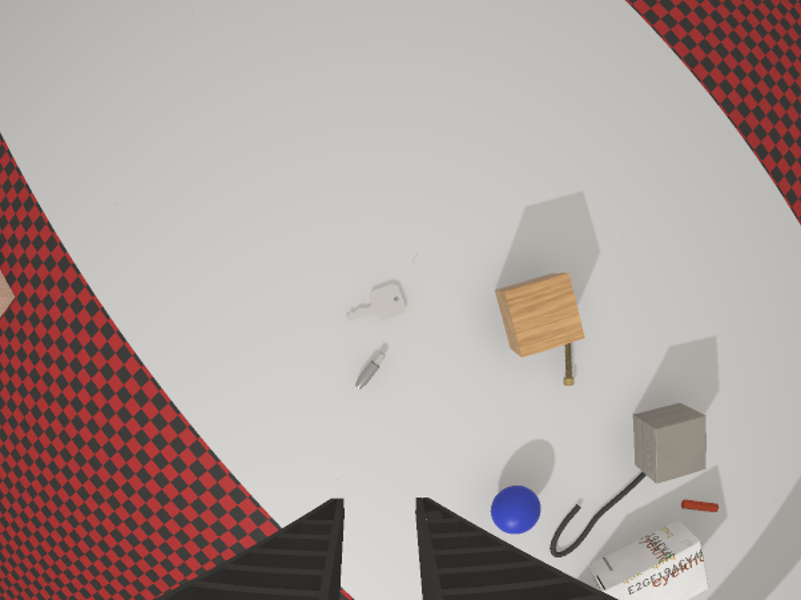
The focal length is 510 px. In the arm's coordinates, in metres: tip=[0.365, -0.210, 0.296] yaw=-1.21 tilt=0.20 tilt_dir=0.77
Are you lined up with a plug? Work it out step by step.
Plug: pixel (369, 371)
Where the gripper would land: (407, 347)
Offset right in the picture ~ -0.031 m
Offset up in the picture ~ -0.018 m
Picture right, in the arm's axes = (cos(yaw), sin(yaw)) = (cos(-1.21), sin(-1.21)) = (0.353, -0.936)
Picture up, in the arm's axes = (-sin(yaw), cos(yaw)) = (0.936, 0.353)
Move = offset right * picture right + offset up * picture up = -0.031 * (0.353, -0.936) + (-0.018) * (0.936, 0.353) = (-0.028, 0.023) m
New position = tip + move = (0.365, -0.210) + (-0.028, 0.023) = (0.337, -0.187) m
Length of the move = sqrt((-0.028)**2 + 0.023**2) = 0.036 m
Lined up (within 0.02 m)? 0.036 >= 0.02, so no
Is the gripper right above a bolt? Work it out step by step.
Bolt: pixel (568, 366)
Where the gripper would land: (407, 347)
Offset right in the picture ~ 0.134 m
Offset up in the picture ~ -0.018 m
Picture right, in the arm's axes = (cos(yaw), sin(yaw)) = (cos(-1.21), sin(-1.21)) = (0.353, -0.936)
Picture up, in the arm's axes = (-sin(yaw), cos(yaw)) = (0.936, 0.353)
Move = offset right * picture right + offset up * picture up = 0.134 * (0.353, -0.936) + (-0.018) * (0.936, 0.353) = (0.030, -0.132) m
New position = tip + move = (0.365, -0.210) + (0.030, -0.132) = (0.395, -0.342) m
Length of the move = sqrt(0.030**2 + (-0.132)**2) = 0.135 m
Lined up (within 0.02 m)? 0.135 >= 0.02, so no
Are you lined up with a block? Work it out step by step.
Block: pixel (540, 314)
Where the gripper would land: (407, 347)
Offset right in the picture ~ 0.099 m
Offset up in the picture ~ 0.029 m
Picture right, in the arm's axes = (cos(yaw), sin(yaw)) = (cos(-1.21), sin(-1.21)) = (0.353, -0.936)
Picture up, in the arm's axes = (-sin(yaw), cos(yaw)) = (0.936, 0.353)
Move = offset right * picture right + offset up * picture up = 0.099 * (0.353, -0.936) + 0.029 * (0.936, 0.353) = (0.062, -0.082) m
New position = tip + move = (0.365, -0.210) + (0.062, -0.082) = (0.427, -0.292) m
Length of the move = sqrt(0.062**2 + (-0.082)**2) = 0.103 m
Lined up (within 0.02 m)? 0.103 >= 0.02, so no
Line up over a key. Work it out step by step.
Key: pixel (382, 303)
Where the gripper would land: (407, 347)
Offset right in the picture ~ -0.020 m
Offset up in the picture ~ 0.037 m
Picture right, in the arm's axes = (cos(yaw), sin(yaw)) = (cos(-1.21), sin(-1.21)) = (0.353, -0.936)
Picture up, in the arm's axes = (-sin(yaw), cos(yaw)) = (0.936, 0.353)
Move = offset right * picture right + offset up * picture up = -0.020 * (0.353, -0.936) + 0.037 * (0.936, 0.353) = (0.028, 0.032) m
New position = tip + move = (0.365, -0.210) + (0.028, 0.032) = (0.393, -0.178) m
Length of the move = sqrt(0.028**2 + 0.032**2) = 0.043 m
Lined up already (within 0.02 m)? 0.043 >= 0.02, so no
